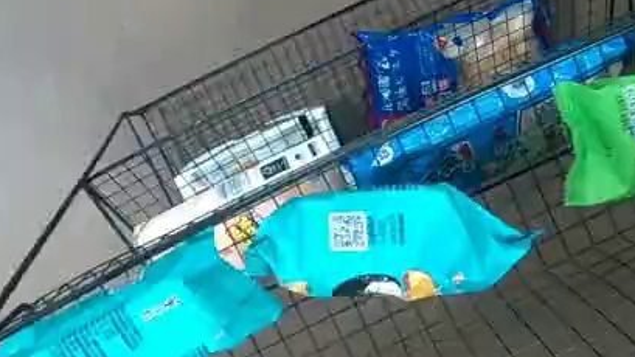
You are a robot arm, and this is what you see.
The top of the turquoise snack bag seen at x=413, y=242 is 40.2 cm above the floor.
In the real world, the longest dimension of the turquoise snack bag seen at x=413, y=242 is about 11.5 cm.
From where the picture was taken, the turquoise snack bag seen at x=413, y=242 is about 24.4 cm away.
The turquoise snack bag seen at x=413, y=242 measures 4.3 cm across.
